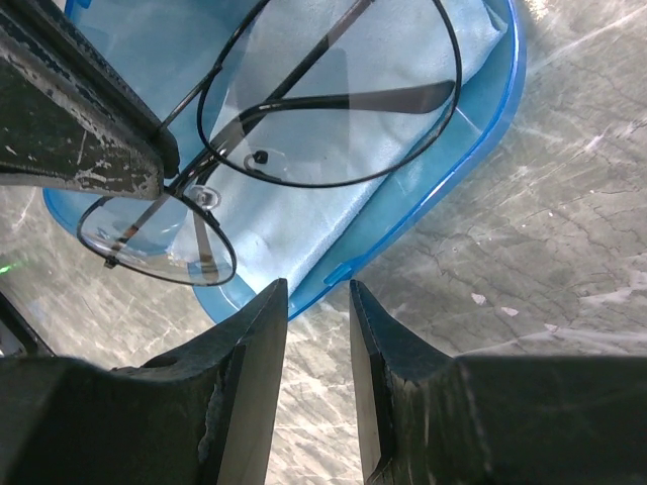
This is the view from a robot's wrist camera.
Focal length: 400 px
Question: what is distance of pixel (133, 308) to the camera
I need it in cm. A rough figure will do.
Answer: 27

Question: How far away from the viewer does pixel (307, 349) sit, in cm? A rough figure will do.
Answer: 19

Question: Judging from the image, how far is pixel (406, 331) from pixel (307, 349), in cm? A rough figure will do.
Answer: 11

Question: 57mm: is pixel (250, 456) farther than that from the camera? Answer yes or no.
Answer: Yes.

